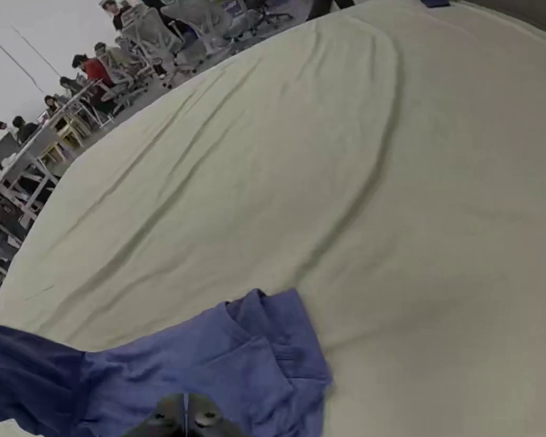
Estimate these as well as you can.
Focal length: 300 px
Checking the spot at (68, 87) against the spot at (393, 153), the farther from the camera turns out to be the spot at (68, 87).
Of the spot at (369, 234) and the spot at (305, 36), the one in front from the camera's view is the spot at (369, 234).
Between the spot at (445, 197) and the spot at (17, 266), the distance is 1252 millimetres.
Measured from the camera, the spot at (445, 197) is 343 millimetres away.
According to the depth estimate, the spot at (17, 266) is 811 millimetres from the camera.
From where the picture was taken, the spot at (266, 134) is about 601 millimetres away.
